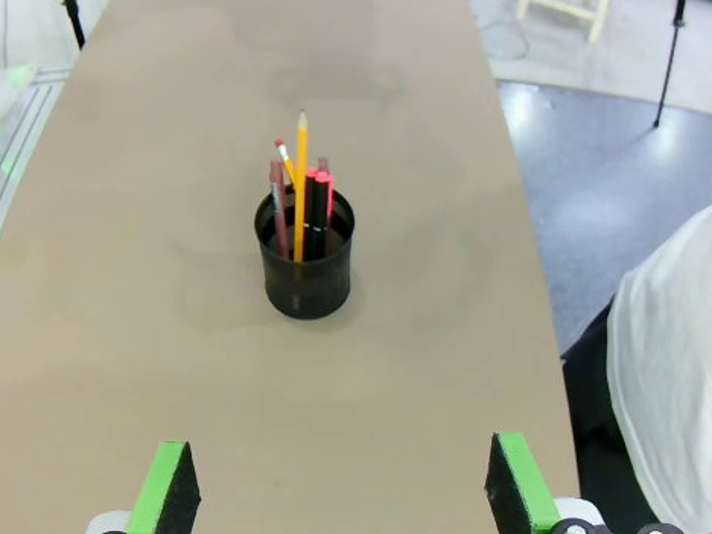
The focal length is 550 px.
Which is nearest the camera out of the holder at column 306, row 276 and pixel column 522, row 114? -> Should be the holder at column 306, row 276.
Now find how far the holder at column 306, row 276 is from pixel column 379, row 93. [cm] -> Roughly 33 cm in a straight line.
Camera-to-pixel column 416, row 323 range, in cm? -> It's 51 cm away.
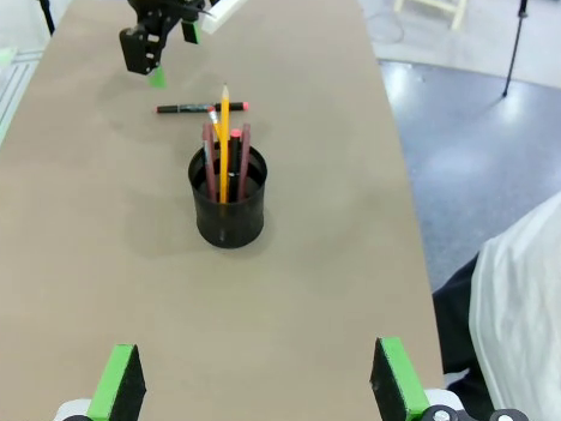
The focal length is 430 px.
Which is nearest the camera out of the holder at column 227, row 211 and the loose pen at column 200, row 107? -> Should be the holder.
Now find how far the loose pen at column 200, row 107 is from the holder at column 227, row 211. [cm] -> Roughly 23 cm in a straight line.
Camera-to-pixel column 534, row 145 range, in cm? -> It's 201 cm away.
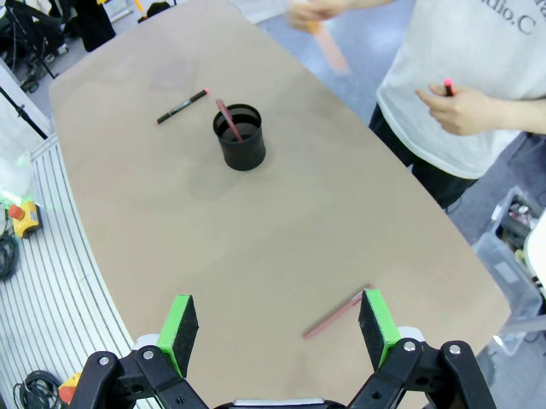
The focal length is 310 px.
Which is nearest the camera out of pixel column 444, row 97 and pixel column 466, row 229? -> Should be pixel column 444, row 97.
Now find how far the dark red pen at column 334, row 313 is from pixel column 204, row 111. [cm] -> Roughly 48 cm in a straight line.
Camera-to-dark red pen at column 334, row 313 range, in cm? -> It's 48 cm away.
